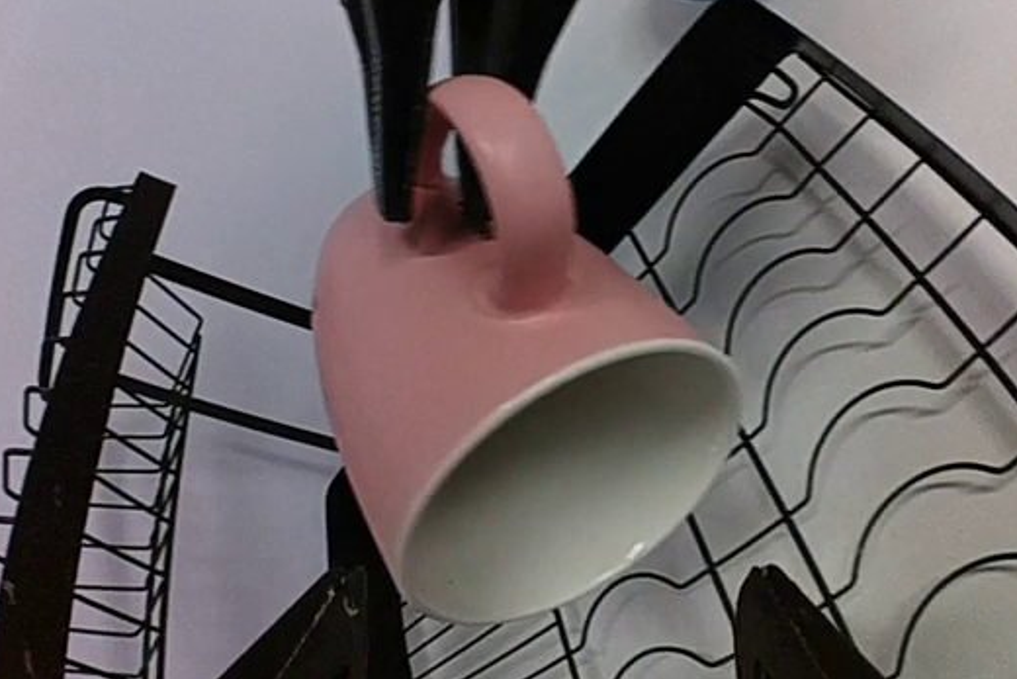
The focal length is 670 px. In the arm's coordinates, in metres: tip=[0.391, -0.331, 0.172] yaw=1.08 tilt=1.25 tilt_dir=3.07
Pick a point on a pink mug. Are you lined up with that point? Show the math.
Pink mug: pixel (513, 394)
Going straight down, the gripper lands at: (924, 599)
Error right in the picture ≈ 0.007 m (as if seen from straight overhead; perspective puts the point's pixel left of the landing spot)
Error up in the picture ≈ 0.031 m
Picture right, in the arm's axes = (cos(yaw), sin(yaw)) = (cos(1.08), sin(1.08)) = (0.471, 0.882)
Picture up, in the arm's axes = (-sin(yaw), cos(yaw)) = (-0.882, 0.471)
Move = error right · picture right + error up · picture up = 0.007 · (0.471, 0.882) + 0.031 · (-0.882, 0.471) = (-0.024, 0.021) m
Goal = tip + move = (0.391, -0.331) + (-0.024, 0.021) = (0.367, -0.310) m
Length of the move = √((-0.024)² + 0.021²) = 0.032 m
Lined up (within 0.02 m)? 0.032 ≥ 0.02, so no
